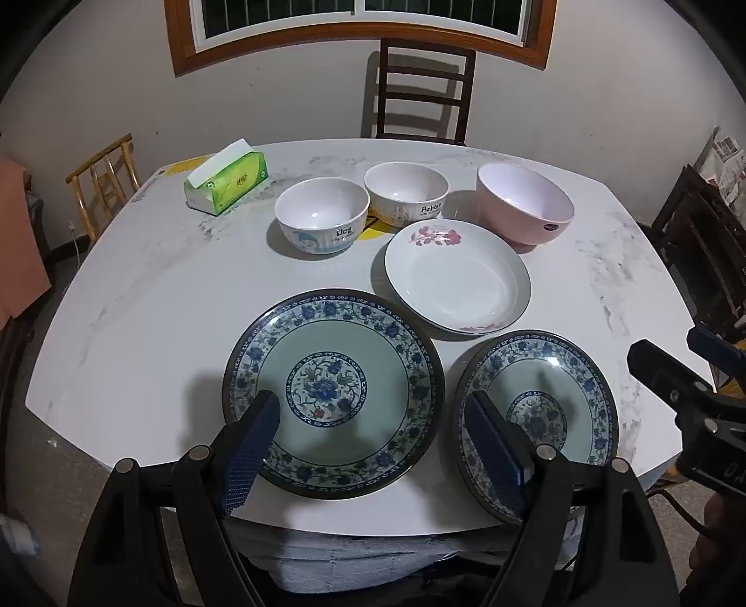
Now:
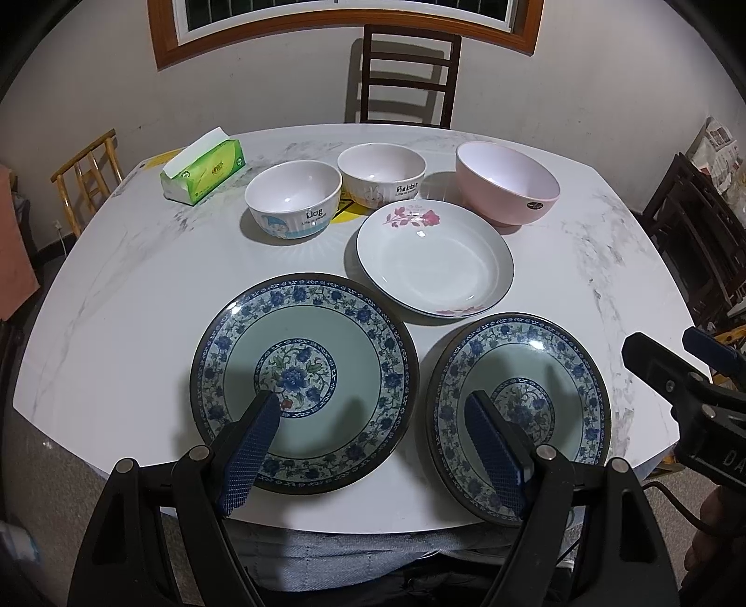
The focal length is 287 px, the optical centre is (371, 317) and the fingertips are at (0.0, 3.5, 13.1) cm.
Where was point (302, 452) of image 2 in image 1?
[333, 459]
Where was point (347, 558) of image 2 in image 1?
[372, 560]
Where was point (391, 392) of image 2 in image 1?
[419, 403]
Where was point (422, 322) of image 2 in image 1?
[447, 338]
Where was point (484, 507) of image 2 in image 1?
[502, 510]
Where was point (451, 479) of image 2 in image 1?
[473, 484]
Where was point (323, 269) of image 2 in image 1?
[353, 285]
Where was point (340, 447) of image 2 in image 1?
[370, 454]
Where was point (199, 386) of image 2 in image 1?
[231, 395]
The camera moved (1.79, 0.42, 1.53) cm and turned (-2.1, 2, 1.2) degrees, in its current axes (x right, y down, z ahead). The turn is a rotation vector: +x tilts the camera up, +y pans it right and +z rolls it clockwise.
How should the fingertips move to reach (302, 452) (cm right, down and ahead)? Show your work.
In image 1: (333, 459)
Lens distortion: too large to triangulate
Depth: about 20.2 cm
Right of the camera: about -5.4 cm
Down from the camera: about 10.5 cm
Offset = (right, down, depth) - fingertips = (-5.4, 10.5, 20.2) - (0.0, 3.5, 13.1) = (-5.4, 7.0, 7.1) cm
Between the fingers? no
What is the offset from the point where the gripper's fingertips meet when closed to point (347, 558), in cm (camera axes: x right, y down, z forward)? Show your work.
In image 1: (372, 560)
Lens distortion: too large to triangulate
Depth: about 17.8 cm
Right of the camera: about -2.1 cm
Down from the camera: about 20.3 cm
Offset = (right, down, depth) - fingertips = (-2.1, 20.3, 17.8) - (0.0, 3.5, 13.1) = (-2.1, 16.8, 4.7) cm
Between the fingers? no
